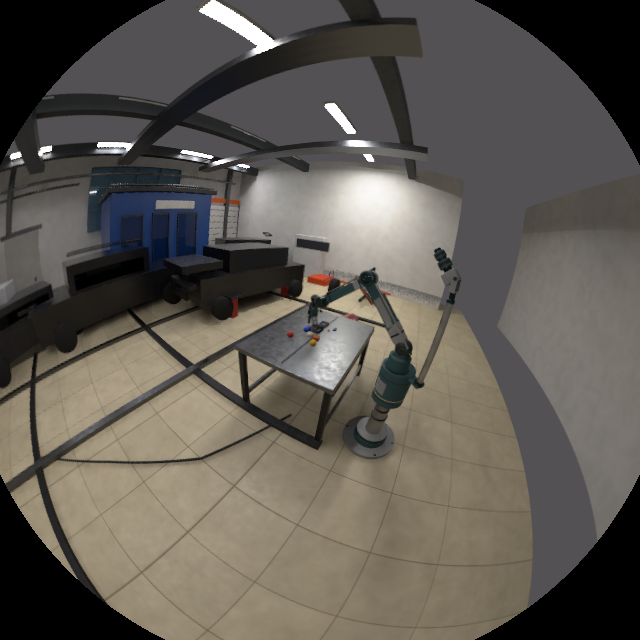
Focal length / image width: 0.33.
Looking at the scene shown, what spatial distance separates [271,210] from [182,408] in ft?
28.383

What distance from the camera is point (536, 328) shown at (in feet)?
11.787

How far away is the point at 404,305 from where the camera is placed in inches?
256.89

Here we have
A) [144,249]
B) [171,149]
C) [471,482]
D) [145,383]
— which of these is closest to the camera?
[471,482]

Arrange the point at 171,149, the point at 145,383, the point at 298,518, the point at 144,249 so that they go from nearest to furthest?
the point at 298,518, the point at 145,383, the point at 144,249, the point at 171,149

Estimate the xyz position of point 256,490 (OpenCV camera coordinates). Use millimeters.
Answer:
(-515, 1384, 1299)

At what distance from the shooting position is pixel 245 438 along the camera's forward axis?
1.743 m

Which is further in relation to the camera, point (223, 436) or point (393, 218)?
point (393, 218)

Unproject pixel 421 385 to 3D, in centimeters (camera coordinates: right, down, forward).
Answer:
(73.5, 47.5, 138.4)

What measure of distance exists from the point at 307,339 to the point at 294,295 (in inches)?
134.34

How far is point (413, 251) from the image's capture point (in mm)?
6522

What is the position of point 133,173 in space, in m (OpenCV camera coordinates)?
(-6.141, -4.824, 3.904)

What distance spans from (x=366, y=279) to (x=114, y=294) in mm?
4651

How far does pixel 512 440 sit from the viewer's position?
1.736 m

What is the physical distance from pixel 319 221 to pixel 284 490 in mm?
8132

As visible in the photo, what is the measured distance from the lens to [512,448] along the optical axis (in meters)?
1.617

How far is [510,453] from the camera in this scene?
155.5 cm

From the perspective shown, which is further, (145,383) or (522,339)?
(522,339)

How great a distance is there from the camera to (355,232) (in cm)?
718.7

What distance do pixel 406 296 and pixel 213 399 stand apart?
22.313 feet

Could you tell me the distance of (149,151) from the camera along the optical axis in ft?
11.512

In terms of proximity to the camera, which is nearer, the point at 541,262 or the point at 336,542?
the point at 336,542

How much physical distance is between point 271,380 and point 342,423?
105.9 cm
